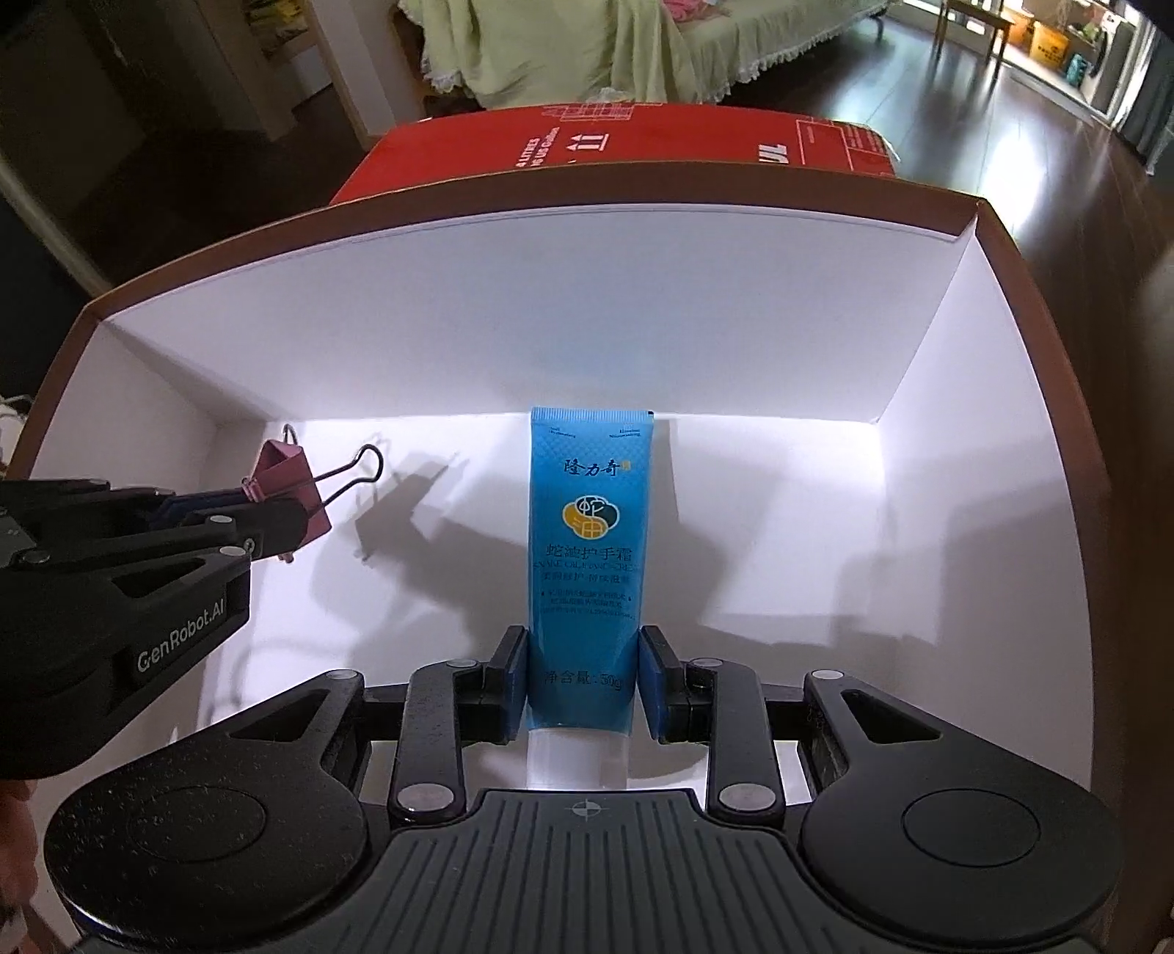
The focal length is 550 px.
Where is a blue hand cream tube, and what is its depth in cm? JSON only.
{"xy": [569, 746], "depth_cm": 13.3}
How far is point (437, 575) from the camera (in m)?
0.206
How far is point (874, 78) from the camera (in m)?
1.536
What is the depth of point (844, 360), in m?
0.168
